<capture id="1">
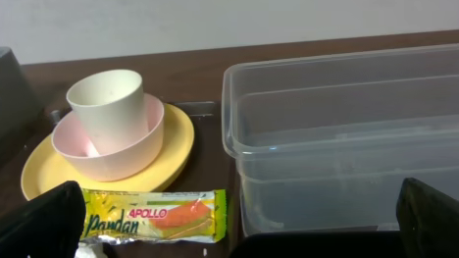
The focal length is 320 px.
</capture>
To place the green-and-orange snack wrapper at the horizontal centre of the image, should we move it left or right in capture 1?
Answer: right
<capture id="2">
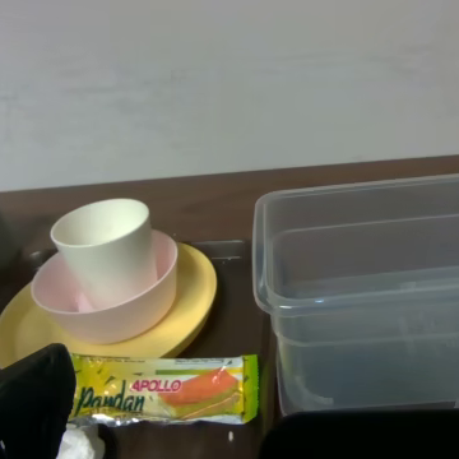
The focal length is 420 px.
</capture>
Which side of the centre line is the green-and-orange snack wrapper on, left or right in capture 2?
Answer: left
